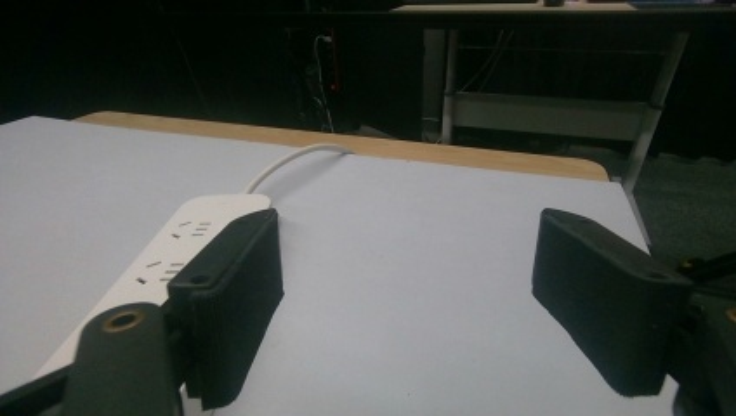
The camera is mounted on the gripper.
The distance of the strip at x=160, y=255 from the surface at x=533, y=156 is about 395 millimetres.
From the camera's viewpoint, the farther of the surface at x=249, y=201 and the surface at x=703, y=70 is the surface at x=703, y=70.
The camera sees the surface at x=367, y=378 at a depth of 190 millimetres.
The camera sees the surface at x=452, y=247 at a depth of 278 millimetres.
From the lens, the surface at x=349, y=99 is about 2101 millimetres away.
